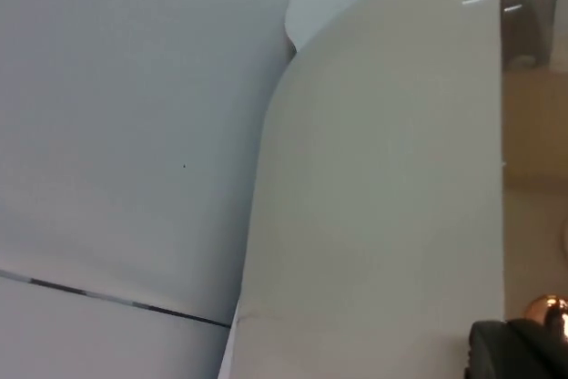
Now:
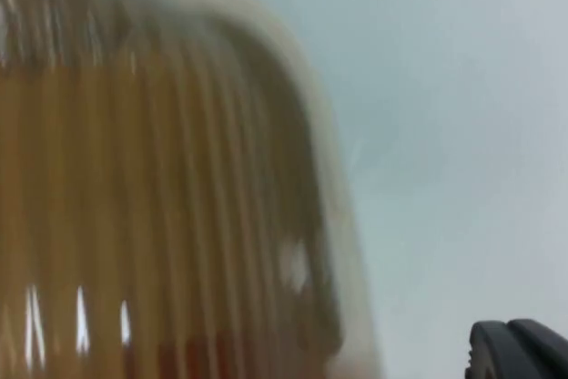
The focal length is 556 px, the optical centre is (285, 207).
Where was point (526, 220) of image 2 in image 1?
out of view
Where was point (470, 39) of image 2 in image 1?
out of view
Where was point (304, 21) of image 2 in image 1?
out of view
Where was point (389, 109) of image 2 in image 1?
out of view
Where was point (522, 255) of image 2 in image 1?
out of view
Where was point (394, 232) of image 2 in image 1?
out of view
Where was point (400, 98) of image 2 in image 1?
out of view
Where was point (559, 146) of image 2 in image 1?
out of view
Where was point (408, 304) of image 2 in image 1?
out of view
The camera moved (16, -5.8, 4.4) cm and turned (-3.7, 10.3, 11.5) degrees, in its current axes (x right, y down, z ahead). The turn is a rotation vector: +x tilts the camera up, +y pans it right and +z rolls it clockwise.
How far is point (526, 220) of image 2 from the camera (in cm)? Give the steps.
Match in image 1: out of view, so can't triangulate
Depth by eye ≈ 29.3 cm
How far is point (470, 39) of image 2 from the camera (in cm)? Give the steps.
Match in image 1: out of view, so can't triangulate
Depth by eye ≈ 31.8 cm
